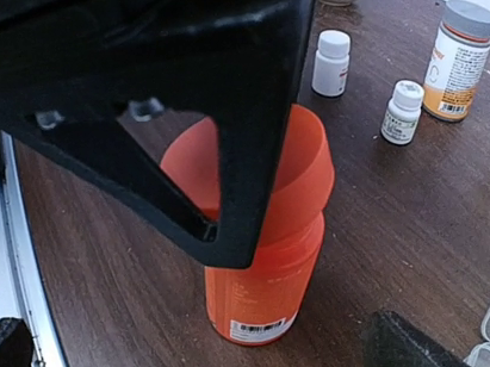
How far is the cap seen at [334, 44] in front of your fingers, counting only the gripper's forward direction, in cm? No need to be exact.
29 cm
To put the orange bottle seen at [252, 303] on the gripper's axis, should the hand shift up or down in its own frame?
down
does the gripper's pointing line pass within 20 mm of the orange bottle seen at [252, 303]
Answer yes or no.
no
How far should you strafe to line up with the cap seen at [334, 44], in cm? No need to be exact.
right by 13 cm
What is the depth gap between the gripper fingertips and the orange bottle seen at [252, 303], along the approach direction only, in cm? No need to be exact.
6 cm
